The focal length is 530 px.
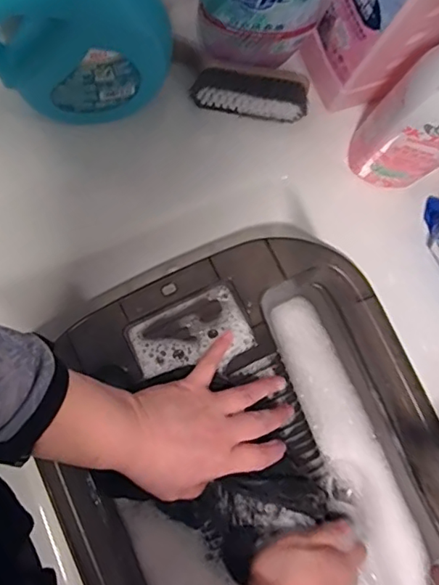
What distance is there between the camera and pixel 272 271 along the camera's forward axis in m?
0.495

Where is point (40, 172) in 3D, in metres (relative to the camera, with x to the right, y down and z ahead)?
(-0.176, -0.118, 0.492)

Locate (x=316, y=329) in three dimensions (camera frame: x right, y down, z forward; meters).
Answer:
(0.095, 0.036, 0.561)

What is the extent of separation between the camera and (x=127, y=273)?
0.516m

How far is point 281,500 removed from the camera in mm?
488

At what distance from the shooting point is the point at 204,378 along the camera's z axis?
1.531 feet

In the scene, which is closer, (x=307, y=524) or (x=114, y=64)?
(x=114, y=64)

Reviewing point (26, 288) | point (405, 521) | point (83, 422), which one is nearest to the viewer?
point (83, 422)

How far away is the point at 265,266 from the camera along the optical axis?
19.45 inches

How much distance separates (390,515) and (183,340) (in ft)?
0.888

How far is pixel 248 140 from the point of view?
0.508 meters

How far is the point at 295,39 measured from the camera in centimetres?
46.6

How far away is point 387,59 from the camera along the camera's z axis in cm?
44.7

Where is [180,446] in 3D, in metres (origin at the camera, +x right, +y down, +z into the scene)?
(-0.034, 0.121, 0.430)

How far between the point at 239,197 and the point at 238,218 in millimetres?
23

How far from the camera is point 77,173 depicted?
497 millimetres

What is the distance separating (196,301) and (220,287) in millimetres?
26

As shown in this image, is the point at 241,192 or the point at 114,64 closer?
the point at 114,64

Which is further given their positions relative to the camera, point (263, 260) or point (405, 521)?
point (405, 521)

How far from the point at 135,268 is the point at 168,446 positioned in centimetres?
17.7

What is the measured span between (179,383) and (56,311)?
0.142 meters

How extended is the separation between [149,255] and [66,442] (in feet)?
0.673

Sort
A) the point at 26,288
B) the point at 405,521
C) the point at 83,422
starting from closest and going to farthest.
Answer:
the point at 83,422
the point at 26,288
the point at 405,521
